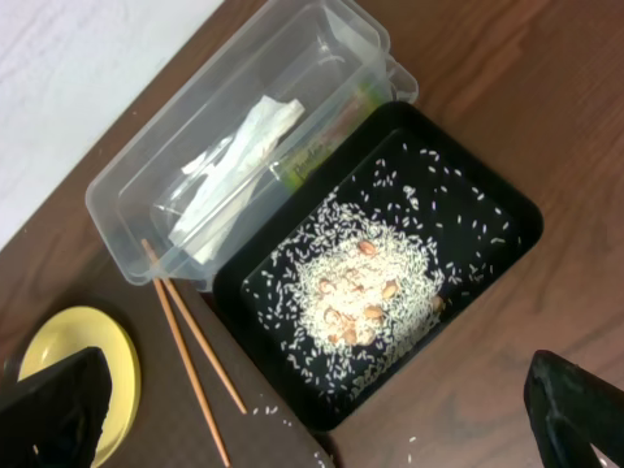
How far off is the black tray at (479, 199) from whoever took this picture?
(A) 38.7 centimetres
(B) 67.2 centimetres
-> (A) 38.7 centimetres
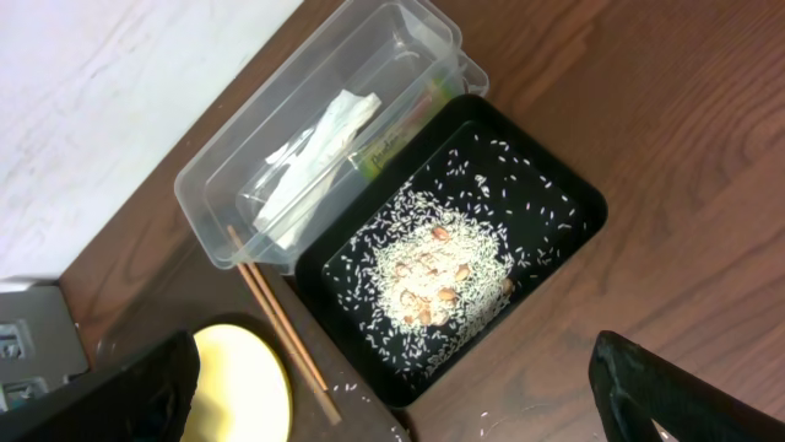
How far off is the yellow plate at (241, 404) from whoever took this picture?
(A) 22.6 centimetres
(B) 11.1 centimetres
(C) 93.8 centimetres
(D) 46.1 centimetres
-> (D) 46.1 centimetres
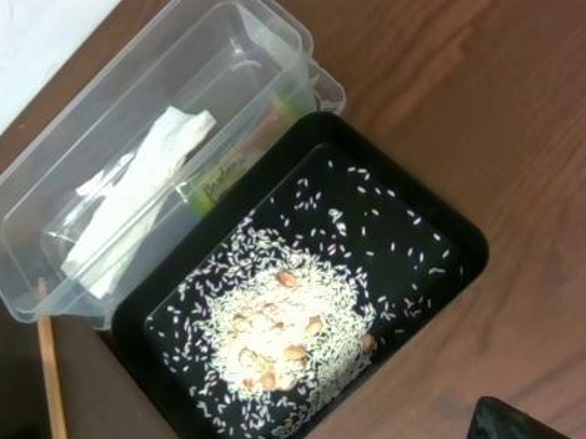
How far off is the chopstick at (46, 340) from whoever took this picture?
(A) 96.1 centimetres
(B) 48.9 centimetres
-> (B) 48.9 centimetres
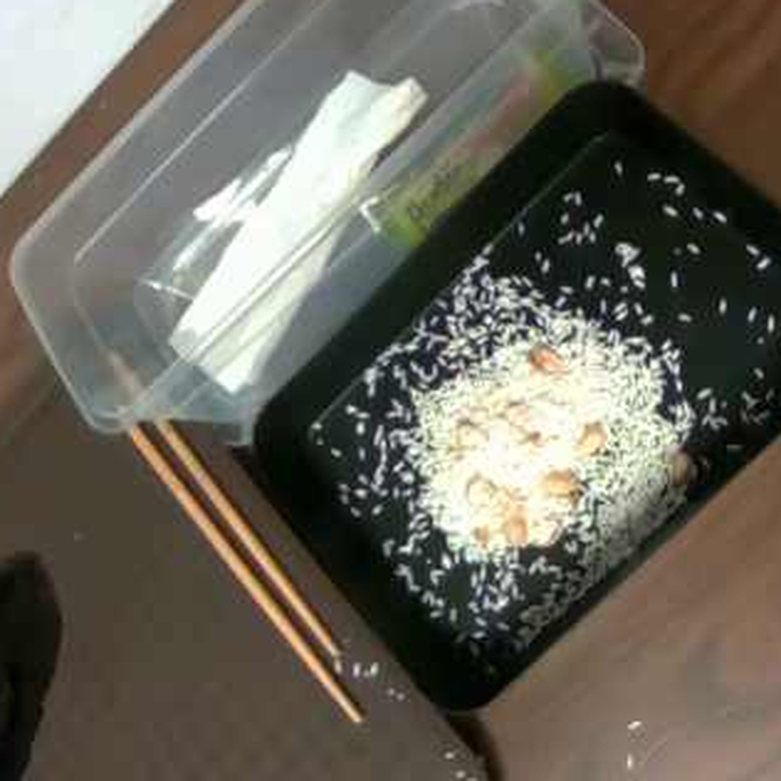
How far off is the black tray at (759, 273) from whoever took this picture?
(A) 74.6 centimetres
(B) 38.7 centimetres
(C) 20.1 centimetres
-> (B) 38.7 centimetres
